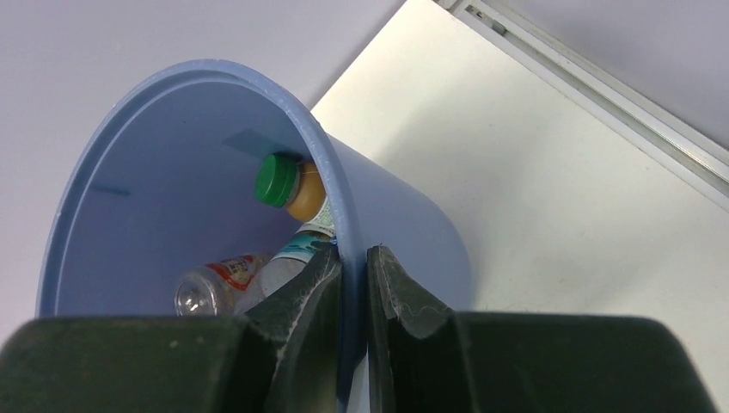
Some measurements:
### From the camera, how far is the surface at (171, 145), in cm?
Roughly 26.9 centimeters from the viewpoint.

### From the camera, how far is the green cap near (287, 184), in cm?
Roughly 30.0 centimeters from the viewpoint.

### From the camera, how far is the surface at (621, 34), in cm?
Roughly 32.5 centimeters from the viewpoint.

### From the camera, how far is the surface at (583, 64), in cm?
Roughly 38.3 centimeters from the viewpoint.

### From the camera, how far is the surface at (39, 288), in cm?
Roughly 24.2 centimeters from the viewpoint.

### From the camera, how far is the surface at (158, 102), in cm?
Roughly 24.0 centimeters from the viewpoint.

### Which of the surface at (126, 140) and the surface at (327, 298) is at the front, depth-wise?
The surface at (327, 298), by the look of it.

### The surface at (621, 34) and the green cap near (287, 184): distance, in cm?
Looks like 31.9 centimeters.

